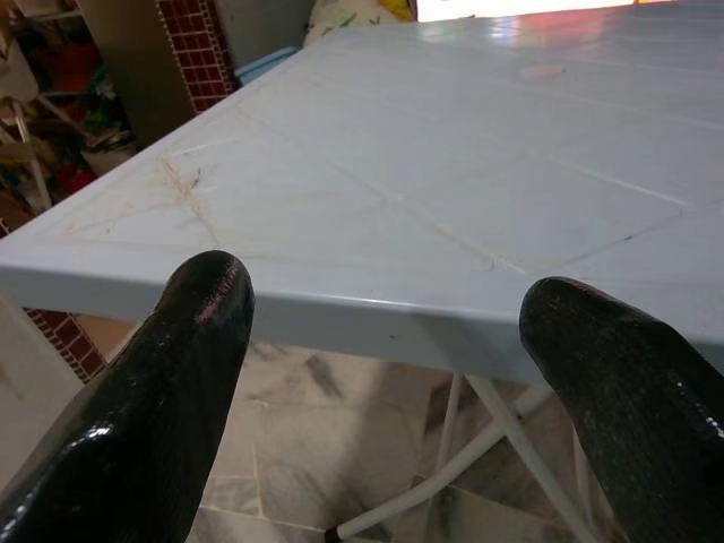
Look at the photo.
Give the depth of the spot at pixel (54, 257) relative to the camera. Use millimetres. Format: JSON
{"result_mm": 321}

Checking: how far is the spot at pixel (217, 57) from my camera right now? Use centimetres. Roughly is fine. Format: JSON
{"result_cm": 137}

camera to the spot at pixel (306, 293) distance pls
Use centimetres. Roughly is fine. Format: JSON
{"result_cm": 24}

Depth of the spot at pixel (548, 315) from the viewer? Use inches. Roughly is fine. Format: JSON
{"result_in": 4}

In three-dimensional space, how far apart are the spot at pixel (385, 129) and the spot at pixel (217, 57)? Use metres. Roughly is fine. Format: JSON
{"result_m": 1.18}

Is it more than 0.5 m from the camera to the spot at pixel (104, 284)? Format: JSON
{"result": false}

